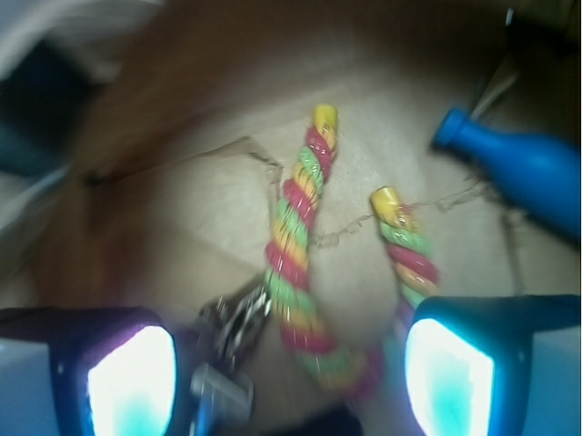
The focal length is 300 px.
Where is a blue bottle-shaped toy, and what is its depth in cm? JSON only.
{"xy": [534, 168], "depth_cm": 12.1}
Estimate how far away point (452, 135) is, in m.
0.13
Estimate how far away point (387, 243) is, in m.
0.14
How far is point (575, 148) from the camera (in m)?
0.14
